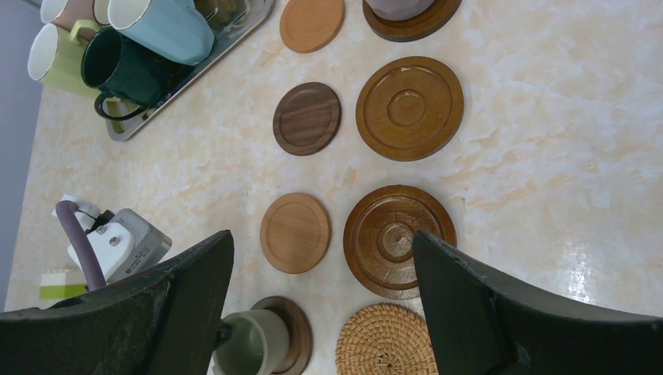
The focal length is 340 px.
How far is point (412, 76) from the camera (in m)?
0.349
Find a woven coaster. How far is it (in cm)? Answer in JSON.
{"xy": [387, 340], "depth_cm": 32.0}
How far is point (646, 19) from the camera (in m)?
0.280
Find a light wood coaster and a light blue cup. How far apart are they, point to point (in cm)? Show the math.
Light wood coaster: at (295, 232), depth ≈ 37.9 cm
Light blue cup: at (164, 27), depth ≈ 41.0 cm
Offset in the image plane ≈ 29.6 cm
Depth offset = 41.0 - 37.9 = 3.1 cm
Total distance = sqrt(offset in the image plane^2 + depth offset^2) = sqrt(29.6^2 + 3.1^2) = 29.8 cm
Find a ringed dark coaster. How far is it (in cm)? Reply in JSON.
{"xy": [399, 238], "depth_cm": 32.9}
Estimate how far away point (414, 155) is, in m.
0.335
